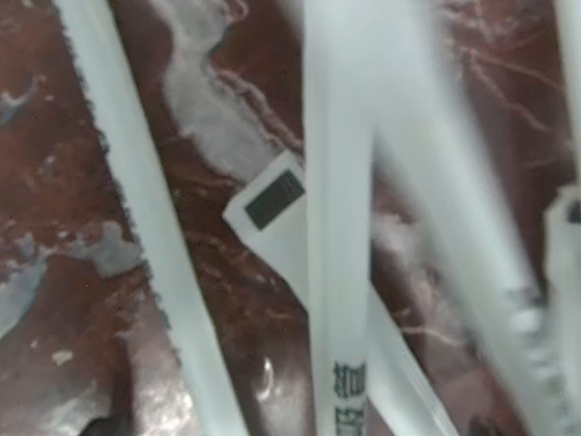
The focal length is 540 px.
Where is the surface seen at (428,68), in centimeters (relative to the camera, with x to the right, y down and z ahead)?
(2.4, -2.4, 9.1)

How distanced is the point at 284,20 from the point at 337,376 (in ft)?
0.197

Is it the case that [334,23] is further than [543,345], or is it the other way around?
[543,345]

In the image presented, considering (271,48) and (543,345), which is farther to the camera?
(543,345)

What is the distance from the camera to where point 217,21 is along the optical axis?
85 mm

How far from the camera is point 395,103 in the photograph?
0.092 metres

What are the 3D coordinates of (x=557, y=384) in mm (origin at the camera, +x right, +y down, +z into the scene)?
(52, 29, 111)

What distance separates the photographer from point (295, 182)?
0.095 meters

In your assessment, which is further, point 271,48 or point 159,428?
point 159,428

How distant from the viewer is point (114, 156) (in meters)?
0.089

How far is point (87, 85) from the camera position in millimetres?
85

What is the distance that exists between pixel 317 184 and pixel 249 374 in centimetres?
3.7

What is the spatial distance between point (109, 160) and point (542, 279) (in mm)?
83

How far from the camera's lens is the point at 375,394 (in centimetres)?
11.0

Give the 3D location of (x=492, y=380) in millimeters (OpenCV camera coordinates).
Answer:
(40, 29, 114)

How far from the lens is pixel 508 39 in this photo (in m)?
0.091

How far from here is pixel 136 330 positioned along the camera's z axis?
0.100 meters

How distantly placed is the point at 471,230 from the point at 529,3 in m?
0.039

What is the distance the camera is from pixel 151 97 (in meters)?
0.087

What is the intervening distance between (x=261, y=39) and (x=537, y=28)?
4.8cm

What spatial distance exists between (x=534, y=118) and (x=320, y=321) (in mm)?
52
